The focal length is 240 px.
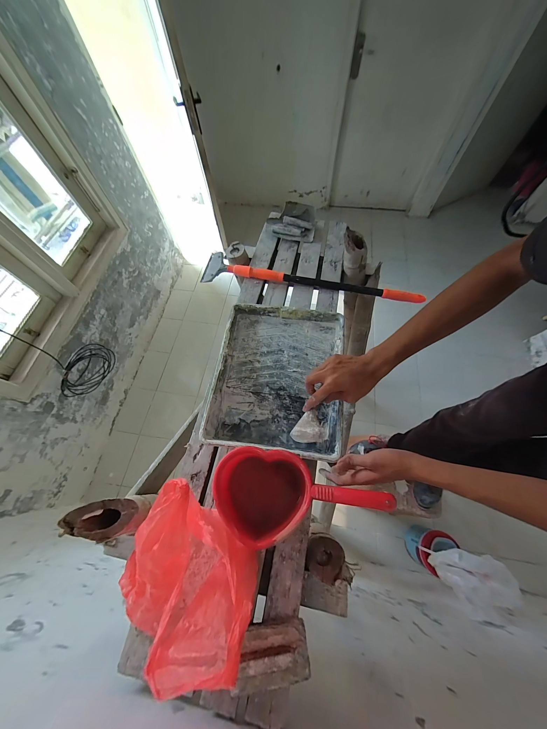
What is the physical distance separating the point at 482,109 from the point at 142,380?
289.8 centimetres

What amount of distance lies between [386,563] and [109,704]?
1.32m

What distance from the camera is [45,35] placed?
0.96 meters

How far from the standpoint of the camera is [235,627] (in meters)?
0.24

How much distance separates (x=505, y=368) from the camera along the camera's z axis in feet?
5.96

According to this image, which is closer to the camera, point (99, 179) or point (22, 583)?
point (22, 583)

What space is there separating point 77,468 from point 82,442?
0.15 m

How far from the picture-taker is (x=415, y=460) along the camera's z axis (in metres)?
0.37

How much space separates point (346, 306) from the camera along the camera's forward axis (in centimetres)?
88.2

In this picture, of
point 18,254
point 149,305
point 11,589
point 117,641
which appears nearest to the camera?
point 117,641

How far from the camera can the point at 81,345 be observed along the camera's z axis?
1253mm

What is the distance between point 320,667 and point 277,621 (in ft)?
0.78

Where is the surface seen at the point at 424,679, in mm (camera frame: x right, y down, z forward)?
(325, 681, 512)

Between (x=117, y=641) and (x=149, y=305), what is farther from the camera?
(x=149, y=305)

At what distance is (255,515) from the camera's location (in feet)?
1.56

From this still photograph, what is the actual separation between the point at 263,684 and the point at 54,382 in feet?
4.53

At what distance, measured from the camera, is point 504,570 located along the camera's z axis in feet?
3.05

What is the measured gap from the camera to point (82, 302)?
126.4 centimetres

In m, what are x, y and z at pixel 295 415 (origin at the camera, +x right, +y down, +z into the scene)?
(0.050, 0.116, 0.546)

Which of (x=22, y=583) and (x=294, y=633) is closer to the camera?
(x=294, y=633)

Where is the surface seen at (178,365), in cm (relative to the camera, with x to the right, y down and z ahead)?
(-79.0, 0.4, 197.9)

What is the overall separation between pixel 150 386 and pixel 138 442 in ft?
1.41

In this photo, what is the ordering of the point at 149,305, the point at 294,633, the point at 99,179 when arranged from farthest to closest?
the point at 149,305, the point at 99,179, the point at 294,633
